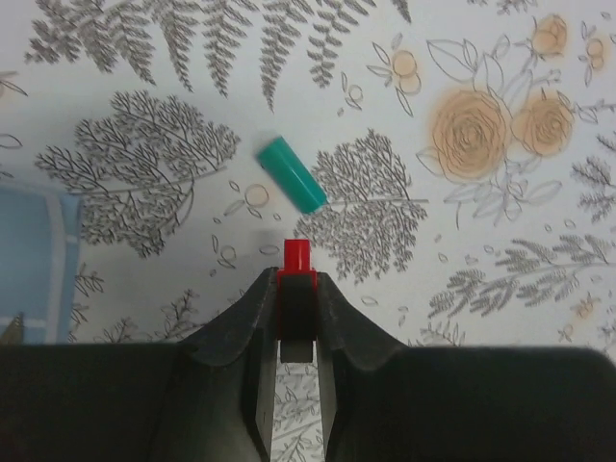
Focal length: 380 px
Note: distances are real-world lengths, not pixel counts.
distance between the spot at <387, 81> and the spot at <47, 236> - 142 millimetres
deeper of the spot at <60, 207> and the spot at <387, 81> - the spot at <387, 81>
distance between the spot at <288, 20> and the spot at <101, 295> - 126 millimetres
